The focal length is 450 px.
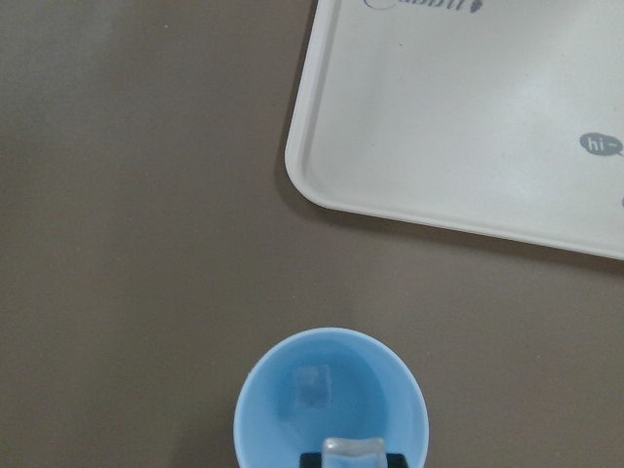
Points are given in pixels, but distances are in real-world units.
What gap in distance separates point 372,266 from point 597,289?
0.137m

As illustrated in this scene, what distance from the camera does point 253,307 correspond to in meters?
0.272

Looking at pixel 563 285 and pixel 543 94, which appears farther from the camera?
pixel 543 94

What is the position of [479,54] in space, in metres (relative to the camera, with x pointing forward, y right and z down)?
(0.317, 0.117, -0.126)

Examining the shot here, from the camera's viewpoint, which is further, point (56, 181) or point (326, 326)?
point (56, 181)

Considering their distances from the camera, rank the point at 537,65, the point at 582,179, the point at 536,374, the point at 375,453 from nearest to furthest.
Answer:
the point at 375,453 → the point at 536,374 → the point at 582,179 → the point at 537,65

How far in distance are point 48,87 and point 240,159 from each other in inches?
5.75

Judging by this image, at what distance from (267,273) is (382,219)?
80mm

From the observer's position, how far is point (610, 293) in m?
0.273

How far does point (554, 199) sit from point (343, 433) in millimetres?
195

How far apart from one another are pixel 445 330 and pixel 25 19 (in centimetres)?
36.3

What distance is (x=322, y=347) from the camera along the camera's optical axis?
21.4cm

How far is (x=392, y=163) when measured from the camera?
29.5 centimetres

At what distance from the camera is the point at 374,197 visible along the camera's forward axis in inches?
11.39

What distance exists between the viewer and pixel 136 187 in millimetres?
292

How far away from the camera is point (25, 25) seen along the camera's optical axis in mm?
324

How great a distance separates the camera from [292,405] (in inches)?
9.84

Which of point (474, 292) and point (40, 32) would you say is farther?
point (40, 32)

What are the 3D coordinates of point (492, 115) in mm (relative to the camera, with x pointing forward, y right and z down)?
(304, 121, -79)

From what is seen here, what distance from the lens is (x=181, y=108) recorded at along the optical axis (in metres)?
0.307

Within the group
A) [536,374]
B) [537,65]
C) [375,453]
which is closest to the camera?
[375,453]

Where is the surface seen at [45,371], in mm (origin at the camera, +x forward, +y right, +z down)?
(262, -156, 81)

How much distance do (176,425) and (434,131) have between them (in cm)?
24.2
